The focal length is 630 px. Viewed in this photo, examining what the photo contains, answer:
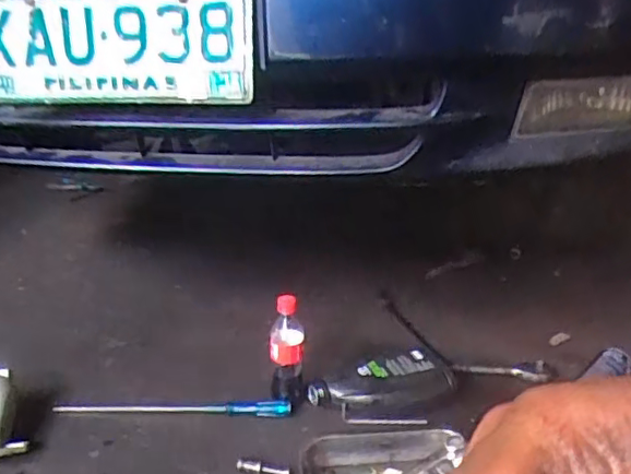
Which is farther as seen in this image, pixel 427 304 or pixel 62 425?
pixel 427 304

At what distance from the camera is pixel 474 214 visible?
63.15 inches

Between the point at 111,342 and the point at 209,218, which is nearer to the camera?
the point at 111,342

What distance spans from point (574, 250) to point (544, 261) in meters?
0.108

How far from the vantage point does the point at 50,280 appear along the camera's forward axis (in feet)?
5.101

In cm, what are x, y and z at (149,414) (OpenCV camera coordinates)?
(-27.2, 29.0, 102.8)

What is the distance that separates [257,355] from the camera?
1.218 m

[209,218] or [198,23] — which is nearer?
[198,23]

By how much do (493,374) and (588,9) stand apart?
62.5cm

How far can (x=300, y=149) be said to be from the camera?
2.725 ft

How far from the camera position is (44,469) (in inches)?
36.16

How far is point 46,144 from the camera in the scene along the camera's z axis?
921mm

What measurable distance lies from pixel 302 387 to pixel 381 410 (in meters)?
0.132

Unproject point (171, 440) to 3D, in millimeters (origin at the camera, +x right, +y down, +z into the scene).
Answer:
(-221, 313, 966)

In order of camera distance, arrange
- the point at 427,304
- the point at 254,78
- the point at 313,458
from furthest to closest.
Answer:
the point at 427,304, the point at 313,458, the point at 254,78

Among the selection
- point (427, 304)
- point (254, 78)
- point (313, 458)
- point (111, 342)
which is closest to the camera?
point (254, 78)

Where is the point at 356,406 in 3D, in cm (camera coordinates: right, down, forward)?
(6.5, 27.1, 100.2)

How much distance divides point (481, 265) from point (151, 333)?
2.589 ft

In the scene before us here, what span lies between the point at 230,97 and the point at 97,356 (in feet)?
2.206

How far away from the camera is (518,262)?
1568mm

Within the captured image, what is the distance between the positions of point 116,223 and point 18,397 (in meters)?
0.696

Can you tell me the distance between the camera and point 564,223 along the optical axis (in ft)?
5.328

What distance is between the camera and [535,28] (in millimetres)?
926
